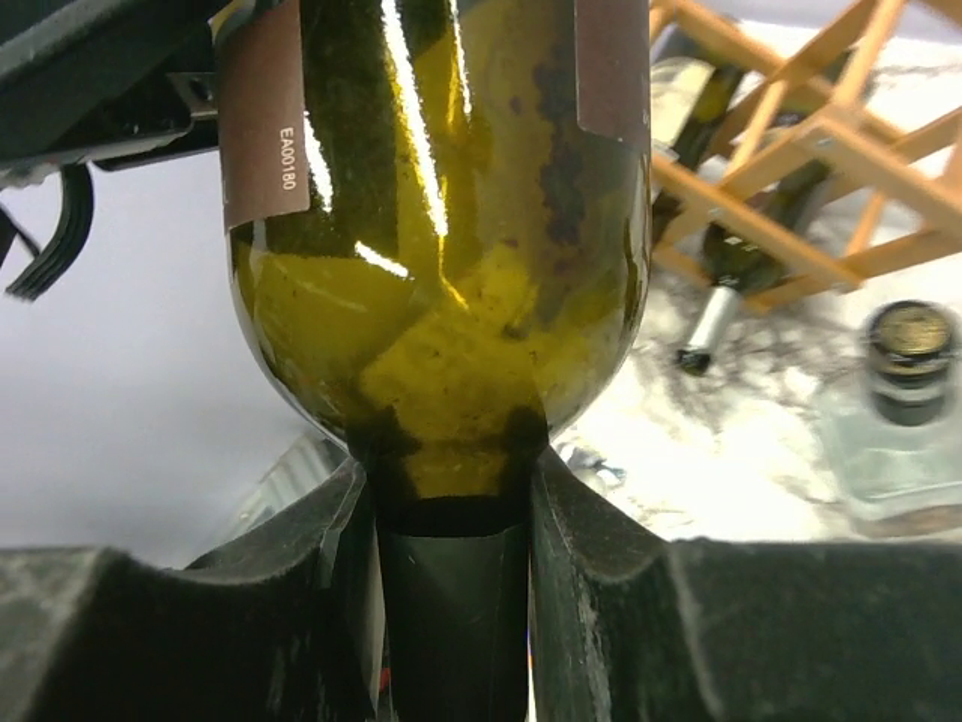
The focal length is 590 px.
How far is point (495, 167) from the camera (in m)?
0.085
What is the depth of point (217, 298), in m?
0.614
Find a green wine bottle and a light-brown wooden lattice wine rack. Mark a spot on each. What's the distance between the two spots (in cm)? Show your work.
Green wine bottle: pixel (740, 269), depth ≈ 46.2 cm
Light-brown wooden lattice wine rack: pixel (874, 154), depth ≈ 30.5 cm
Difference across the image ≈ 3.6 cm
Depth difference = 46.2 - 30.5 = 15.7 cm
Distance = √(difference across the image² + depth difference²) = √(3.6² + 15.7²) = 16.1 cm
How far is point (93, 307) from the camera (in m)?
0.551
